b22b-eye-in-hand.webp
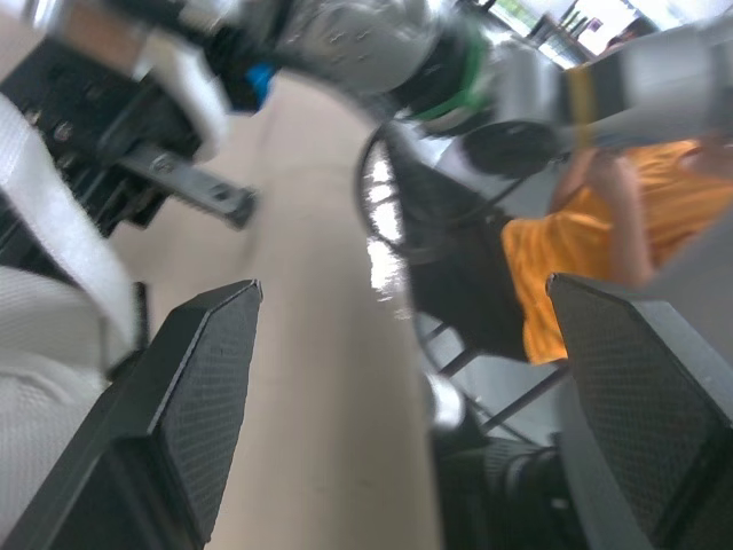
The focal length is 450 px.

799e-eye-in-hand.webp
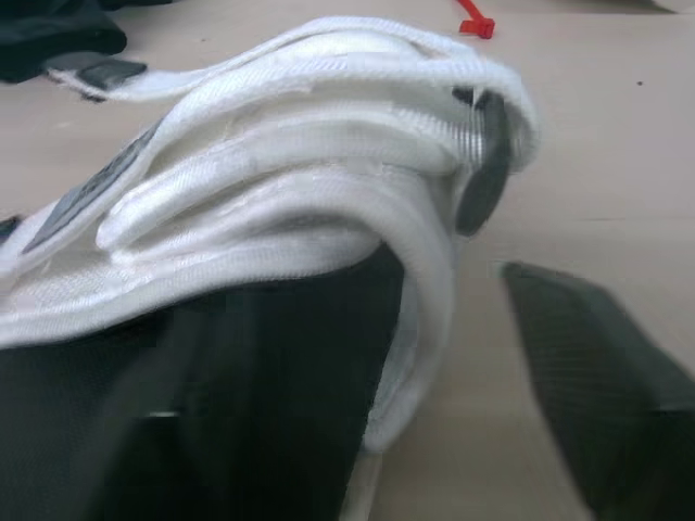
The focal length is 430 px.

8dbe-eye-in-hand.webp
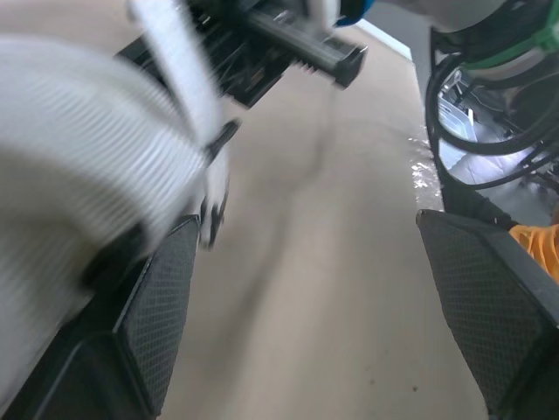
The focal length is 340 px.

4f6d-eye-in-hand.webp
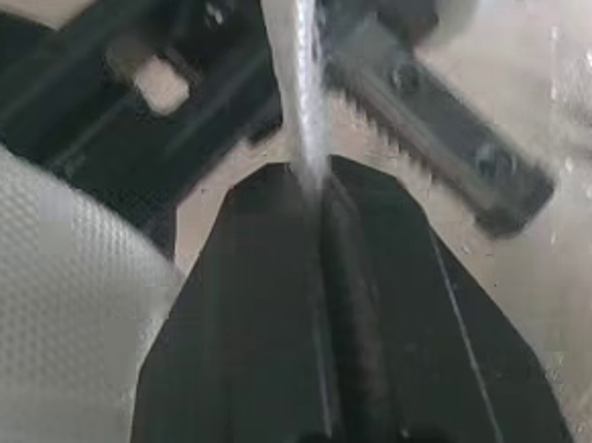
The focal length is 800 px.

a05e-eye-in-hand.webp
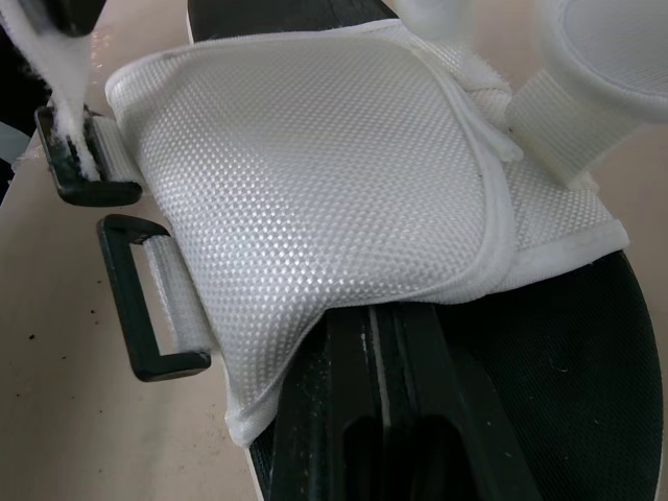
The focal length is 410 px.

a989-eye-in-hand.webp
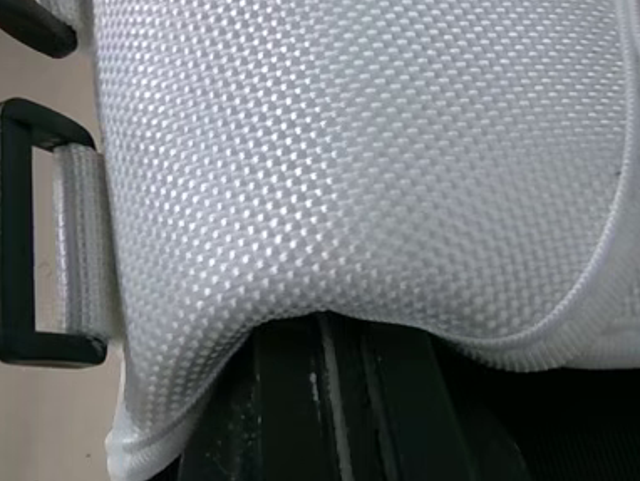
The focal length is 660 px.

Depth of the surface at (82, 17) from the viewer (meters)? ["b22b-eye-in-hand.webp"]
About 0.129 m from the camera.
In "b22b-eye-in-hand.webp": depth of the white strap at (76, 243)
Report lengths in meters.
0.121 m.
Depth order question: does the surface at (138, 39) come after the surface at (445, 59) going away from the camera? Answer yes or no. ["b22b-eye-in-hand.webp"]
No
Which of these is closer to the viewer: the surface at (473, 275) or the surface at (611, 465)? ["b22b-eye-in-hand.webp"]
the surface at (611, 465)
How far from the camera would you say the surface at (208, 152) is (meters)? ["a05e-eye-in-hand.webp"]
Its depth is about 0.082 m.
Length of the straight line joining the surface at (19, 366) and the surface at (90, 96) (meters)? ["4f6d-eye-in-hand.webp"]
About 0.055 m.
